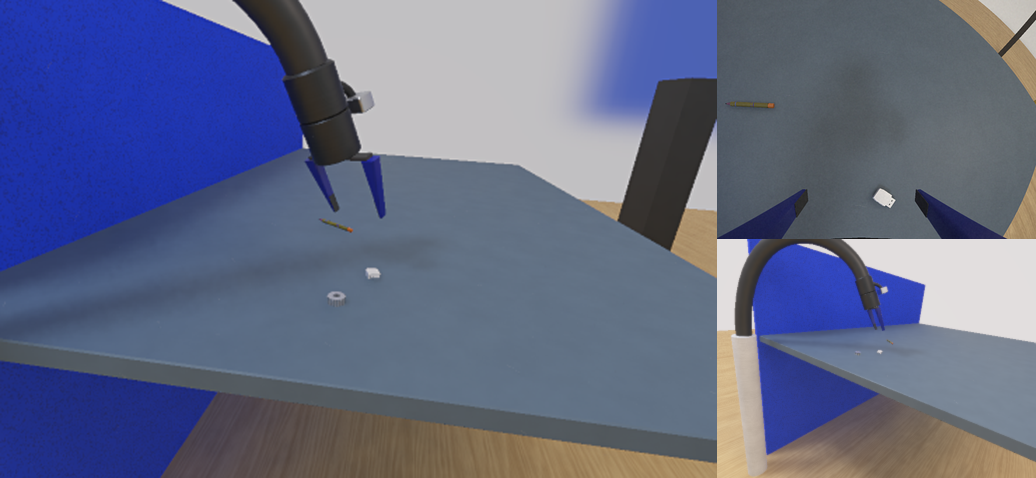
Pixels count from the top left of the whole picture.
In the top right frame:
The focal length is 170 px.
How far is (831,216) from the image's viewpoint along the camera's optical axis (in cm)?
20.5

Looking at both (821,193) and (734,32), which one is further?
(734,32)

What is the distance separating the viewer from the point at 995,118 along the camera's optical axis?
350 mm

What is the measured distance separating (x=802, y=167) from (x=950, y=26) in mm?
568

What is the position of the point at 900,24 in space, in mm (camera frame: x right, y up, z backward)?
(68, 253, -407)

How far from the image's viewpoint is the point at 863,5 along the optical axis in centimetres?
41.6

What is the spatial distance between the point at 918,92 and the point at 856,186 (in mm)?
203

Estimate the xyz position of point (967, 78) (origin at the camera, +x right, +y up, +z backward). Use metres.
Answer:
(0.226, 0.099, -0.378)

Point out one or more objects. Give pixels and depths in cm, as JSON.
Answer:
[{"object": "pen", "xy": [751, 104], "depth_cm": 23.2}, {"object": "plug", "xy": [883, 198], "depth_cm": 22.2}]

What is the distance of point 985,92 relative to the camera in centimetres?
37.7

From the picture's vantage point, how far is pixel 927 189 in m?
0.250

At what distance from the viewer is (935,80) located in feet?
1.135

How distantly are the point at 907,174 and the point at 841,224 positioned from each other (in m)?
0.124

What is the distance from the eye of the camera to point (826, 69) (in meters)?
0.298

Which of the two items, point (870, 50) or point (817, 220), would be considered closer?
point (817, 220)

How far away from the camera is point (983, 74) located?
1.333 feet

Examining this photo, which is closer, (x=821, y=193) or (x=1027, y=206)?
(x=821, y=193)

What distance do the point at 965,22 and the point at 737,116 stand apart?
0.744 metres
